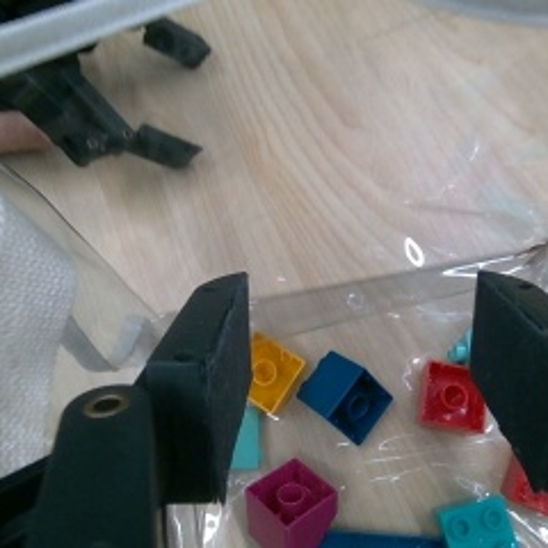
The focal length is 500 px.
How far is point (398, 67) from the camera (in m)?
0.342
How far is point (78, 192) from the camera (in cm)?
31.6
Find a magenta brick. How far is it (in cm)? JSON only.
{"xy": [291, 498], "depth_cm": 23.6}
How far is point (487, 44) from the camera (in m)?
0.347
